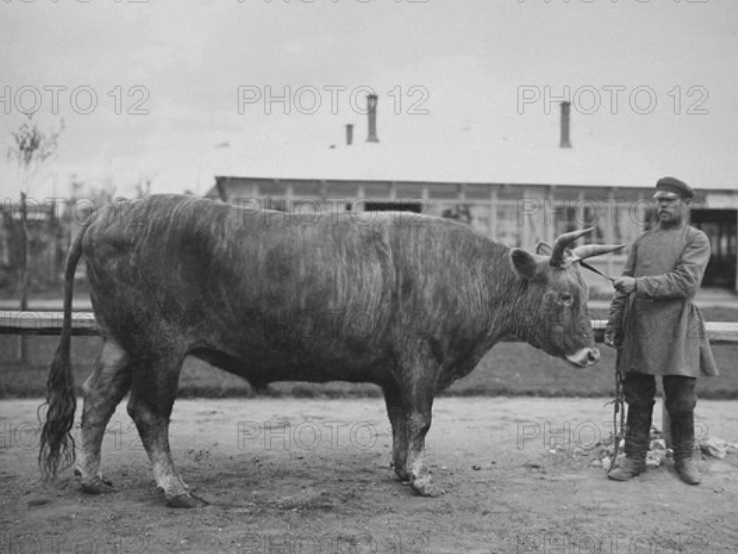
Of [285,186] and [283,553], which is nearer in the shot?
[283,553]

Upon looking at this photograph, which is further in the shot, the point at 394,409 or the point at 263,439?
the point at 263,439

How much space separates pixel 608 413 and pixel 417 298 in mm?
4128

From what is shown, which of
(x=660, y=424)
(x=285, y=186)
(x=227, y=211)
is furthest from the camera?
(x=285, y=186)

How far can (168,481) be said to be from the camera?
16.1 feet

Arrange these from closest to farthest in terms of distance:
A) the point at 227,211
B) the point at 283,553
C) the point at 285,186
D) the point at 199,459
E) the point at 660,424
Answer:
the point at 283,553
the point at 227,211
the point at 199,459
the point at 660,424
the point at 285,186

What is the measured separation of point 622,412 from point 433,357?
2.06m

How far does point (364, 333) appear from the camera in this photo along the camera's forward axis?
5.12 meters

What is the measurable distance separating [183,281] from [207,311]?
0.23m

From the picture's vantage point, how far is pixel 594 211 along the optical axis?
862 inches

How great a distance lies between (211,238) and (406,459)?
2.14m

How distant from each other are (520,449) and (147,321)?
350 centimetres

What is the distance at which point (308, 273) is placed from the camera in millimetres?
5007

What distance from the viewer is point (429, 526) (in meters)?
4.71

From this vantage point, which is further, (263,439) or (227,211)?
(263,439)

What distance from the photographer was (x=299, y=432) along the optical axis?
7204 mm

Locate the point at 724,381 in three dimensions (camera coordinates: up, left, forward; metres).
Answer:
(-1.41, -4.80, 10.51)

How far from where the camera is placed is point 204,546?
4260 millimetres

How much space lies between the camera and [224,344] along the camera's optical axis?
4.96m

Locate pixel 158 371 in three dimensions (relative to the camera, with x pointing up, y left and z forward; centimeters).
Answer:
(-59, 131, 486)

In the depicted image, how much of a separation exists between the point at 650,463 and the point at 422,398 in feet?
7.35

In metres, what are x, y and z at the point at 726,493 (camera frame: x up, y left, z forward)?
(-1.58, -2.62, 5.71)

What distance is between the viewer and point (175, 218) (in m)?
4.90
